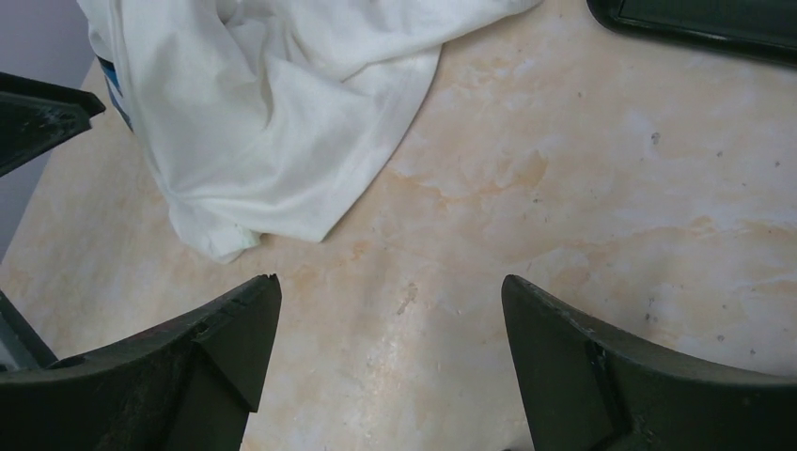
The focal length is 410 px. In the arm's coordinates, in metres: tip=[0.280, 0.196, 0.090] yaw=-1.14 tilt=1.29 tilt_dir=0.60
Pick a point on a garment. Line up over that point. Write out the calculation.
Garment: pixel (274, 86)
Where the gripper would land: (465, 314)
Error right in the picture: about -0.102 m
Error up in the picture: about 0.151 m
Picture right, in the arm's axes = (cos(yaw), sin(yaw)) = (cos(-1.14), sin(-1.14)) = (0.418, -0.909)
Picture up, in the arm's axes = (-sin(yaw), cos(yaw)) = (0.909, 0.418)
Move = error right * picture right + error up * picture up = -0.102 * (0.418, -0.909) + 0.151 * (0.909, 0.418) = (0.095, 0.156) m
Goal = tip + move = (0.280, 0.196) + (0.095, 0.156) = (0.375, 0.352) m
Length of the move = sqrt(0.095^2 + 0.156^2) = 0.183 m
Lined up already (within 0.02 m)? 0.183 >= 0.02, so no
